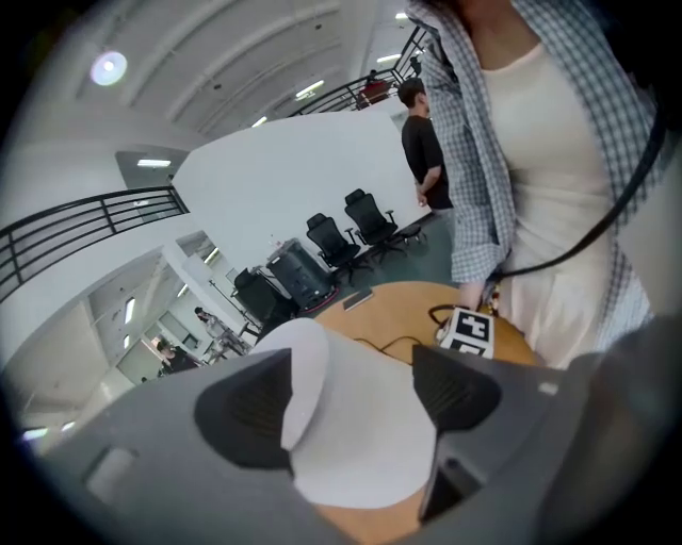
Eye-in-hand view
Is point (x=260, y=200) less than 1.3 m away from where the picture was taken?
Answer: No
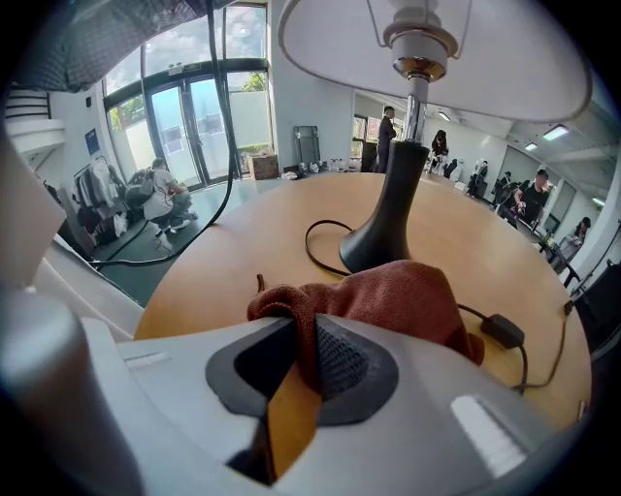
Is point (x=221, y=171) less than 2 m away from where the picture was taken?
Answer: No
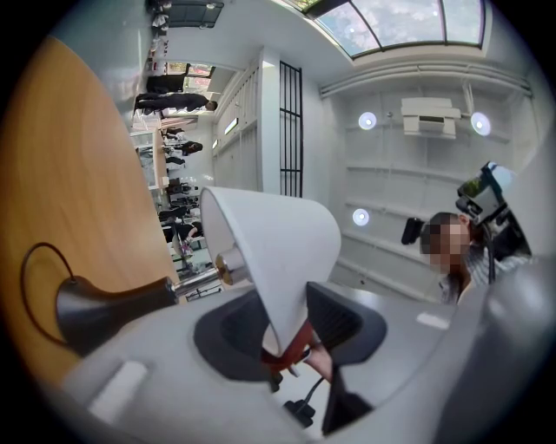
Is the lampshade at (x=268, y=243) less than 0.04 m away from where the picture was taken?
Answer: No
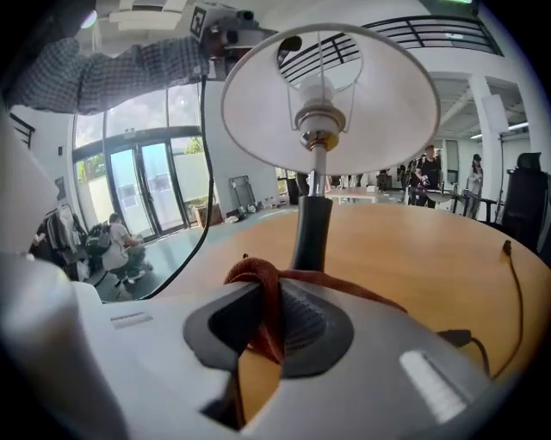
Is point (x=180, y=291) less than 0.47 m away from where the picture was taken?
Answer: Yes
